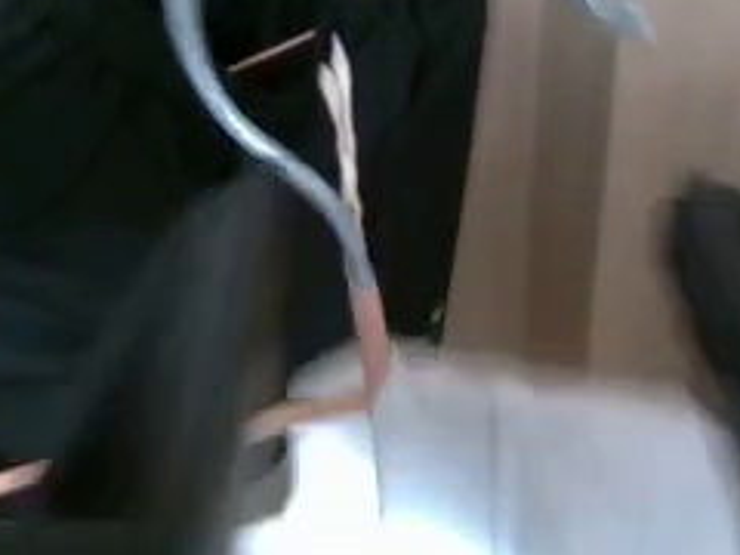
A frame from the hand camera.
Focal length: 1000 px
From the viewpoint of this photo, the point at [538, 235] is 33.4 in away.
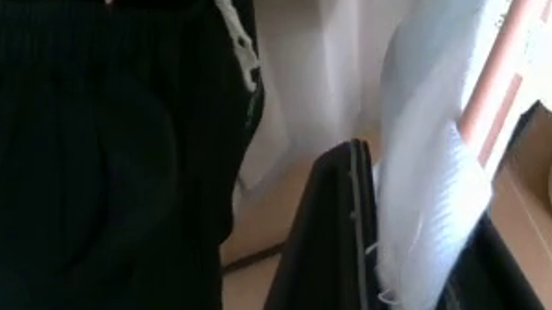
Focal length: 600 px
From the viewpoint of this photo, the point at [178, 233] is 17.5 in away.
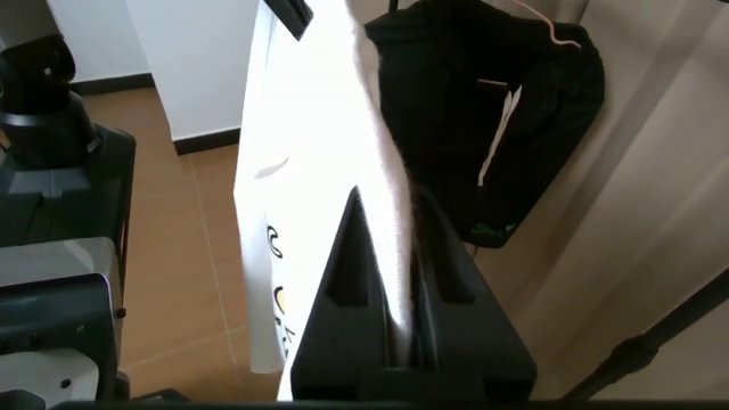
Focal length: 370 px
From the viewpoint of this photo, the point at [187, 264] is 55.4 in away.
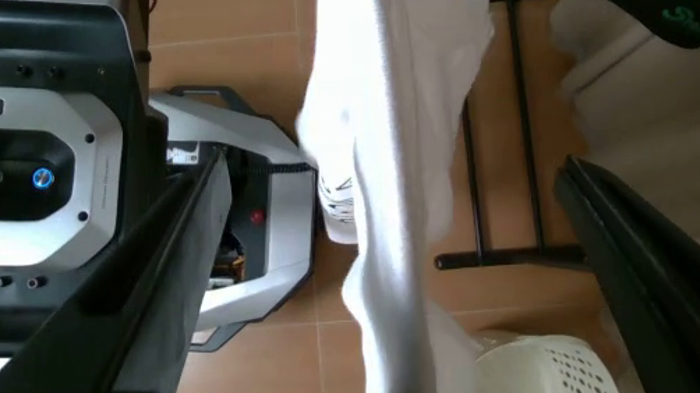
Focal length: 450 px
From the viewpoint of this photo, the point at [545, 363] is 44.2 in away.
